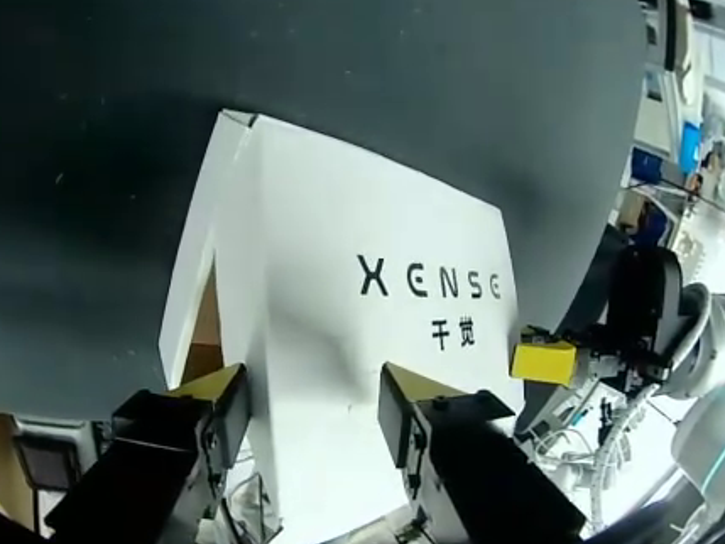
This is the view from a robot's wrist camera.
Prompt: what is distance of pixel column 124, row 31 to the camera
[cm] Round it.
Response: It's about 10 cm away.

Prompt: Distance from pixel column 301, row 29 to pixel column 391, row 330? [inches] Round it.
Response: About 6 in.

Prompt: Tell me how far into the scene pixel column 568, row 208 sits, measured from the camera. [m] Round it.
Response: About 0.41 m.

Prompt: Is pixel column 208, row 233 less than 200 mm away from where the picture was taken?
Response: yes

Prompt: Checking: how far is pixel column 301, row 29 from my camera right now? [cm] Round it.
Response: About 15 cm from the camera.

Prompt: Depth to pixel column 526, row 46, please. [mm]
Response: The depth is 239 mm.

